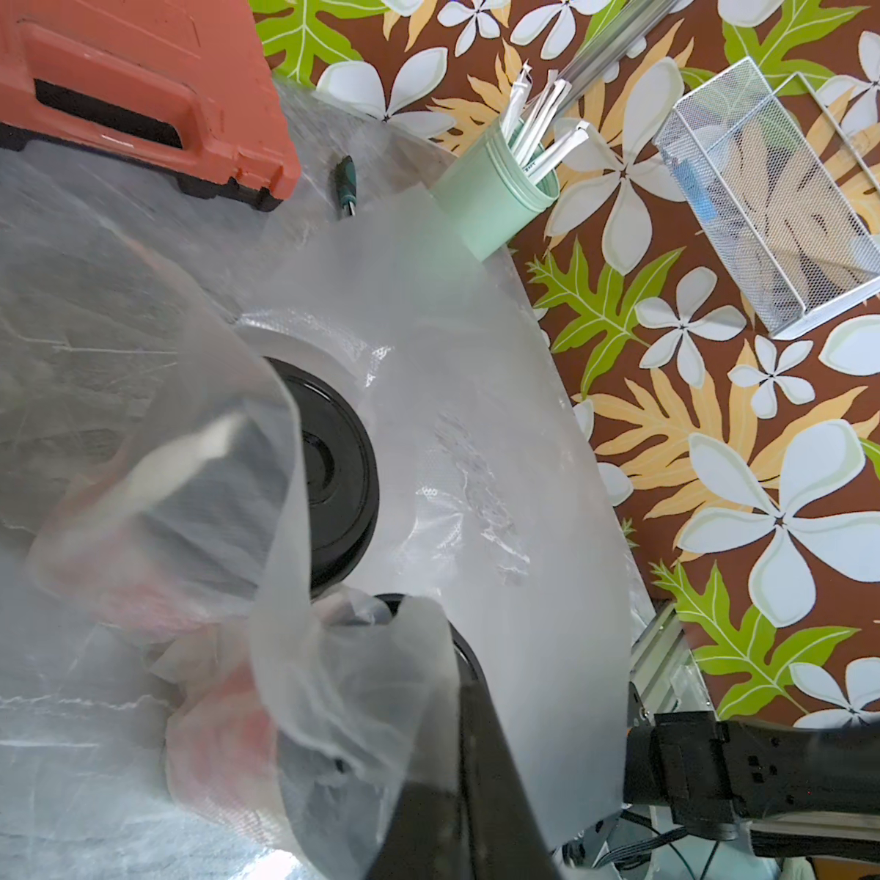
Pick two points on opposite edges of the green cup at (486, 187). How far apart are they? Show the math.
Actual size ≈ 10.0 cm
Edge pixels: (458, 160), (525, 225)
Size in pixels = sqrt((525 - 458)^2 + (225 - 160)^2) = 93 px
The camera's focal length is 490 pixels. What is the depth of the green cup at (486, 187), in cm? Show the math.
Distance = focal length * actual size / size in pixels = 490 * 10.0 / 93 = 52.7 cm
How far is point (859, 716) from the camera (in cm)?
62.1
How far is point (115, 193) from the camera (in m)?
0.35
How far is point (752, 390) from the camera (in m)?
0.65
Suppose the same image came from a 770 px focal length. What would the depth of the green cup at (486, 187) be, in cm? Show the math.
Distance = focal length * actual size / size in pixels = 770 * 10.0 / 93 = 82.8 cm
